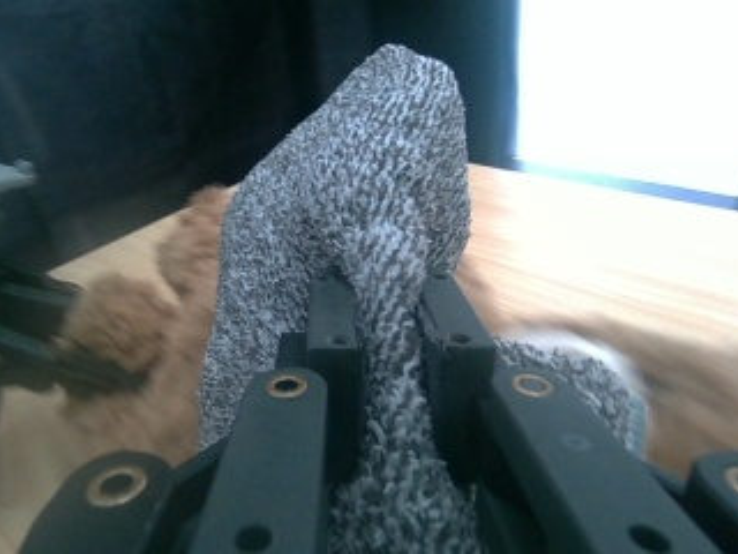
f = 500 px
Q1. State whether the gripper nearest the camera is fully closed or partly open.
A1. Partly open, with fabric between the jaws

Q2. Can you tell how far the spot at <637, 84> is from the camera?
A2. Approx. 1567 millimetres

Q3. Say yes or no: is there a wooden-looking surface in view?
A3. Yes

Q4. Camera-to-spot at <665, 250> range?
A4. Approx. 384 millimetres

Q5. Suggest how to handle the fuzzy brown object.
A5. Grip it gently; it looks soft

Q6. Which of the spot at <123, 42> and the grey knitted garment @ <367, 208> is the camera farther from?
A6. The spot at <123, 42>

